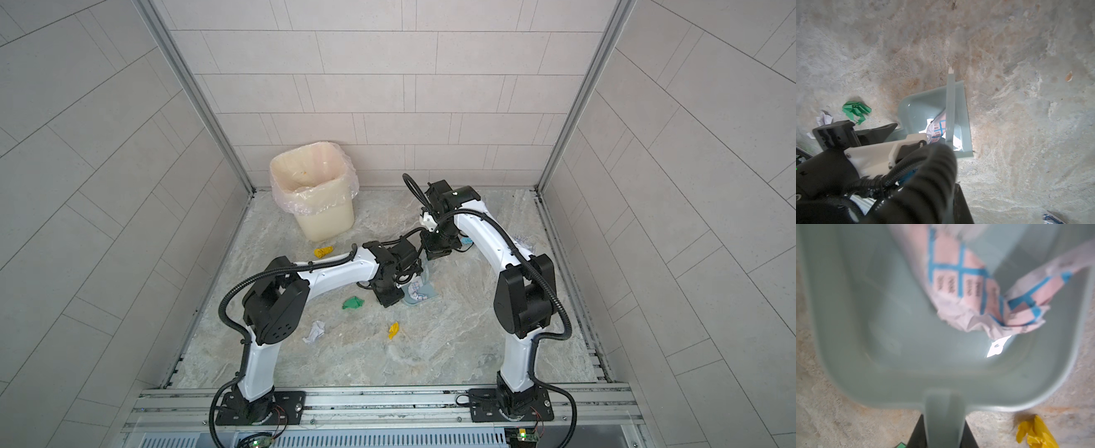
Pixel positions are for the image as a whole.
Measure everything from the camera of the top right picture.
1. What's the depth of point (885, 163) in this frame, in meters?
0.137 m.
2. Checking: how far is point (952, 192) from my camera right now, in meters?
0.066 m.
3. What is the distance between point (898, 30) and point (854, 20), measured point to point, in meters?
0.086 m.
